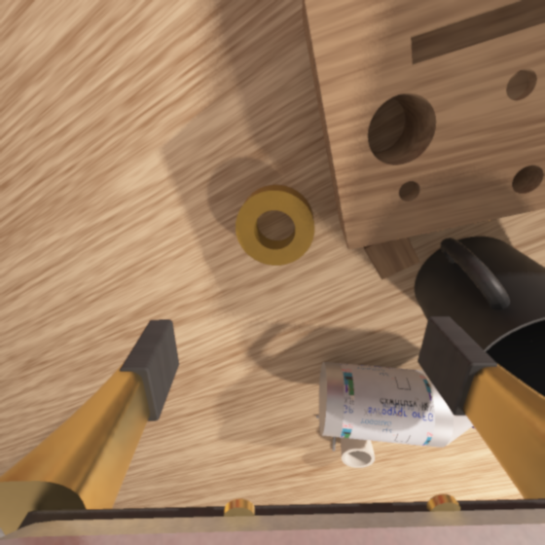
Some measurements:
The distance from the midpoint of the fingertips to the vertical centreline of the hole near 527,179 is 13cm.
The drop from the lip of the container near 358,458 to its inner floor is 2cm.
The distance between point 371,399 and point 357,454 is 15cm.
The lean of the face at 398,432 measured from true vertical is 84 deg.
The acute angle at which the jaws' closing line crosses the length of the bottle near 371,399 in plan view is 1 deg.
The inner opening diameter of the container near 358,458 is 3cm.
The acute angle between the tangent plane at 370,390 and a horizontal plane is 66 deg.
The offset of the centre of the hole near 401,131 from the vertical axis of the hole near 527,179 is 8cm.
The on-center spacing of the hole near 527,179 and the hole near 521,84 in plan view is 5cm.
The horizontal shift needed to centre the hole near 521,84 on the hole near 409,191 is 7cm.
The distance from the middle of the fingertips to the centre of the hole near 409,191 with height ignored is 7cm.
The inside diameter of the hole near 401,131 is 3cm.
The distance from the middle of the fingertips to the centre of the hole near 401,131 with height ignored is 8cm.
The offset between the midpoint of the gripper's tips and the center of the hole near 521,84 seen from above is 13cm.
